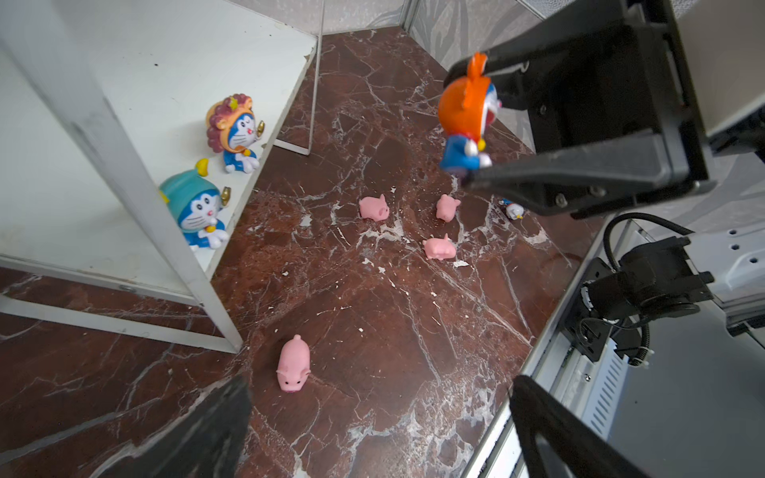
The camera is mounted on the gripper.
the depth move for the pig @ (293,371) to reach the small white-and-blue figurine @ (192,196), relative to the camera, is closer
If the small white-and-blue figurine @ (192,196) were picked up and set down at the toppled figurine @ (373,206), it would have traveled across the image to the right.
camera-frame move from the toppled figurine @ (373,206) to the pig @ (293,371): 7.6 cm to the left, 16.7 cm down and 13.0 cm back
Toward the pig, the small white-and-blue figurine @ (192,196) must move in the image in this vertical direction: down.
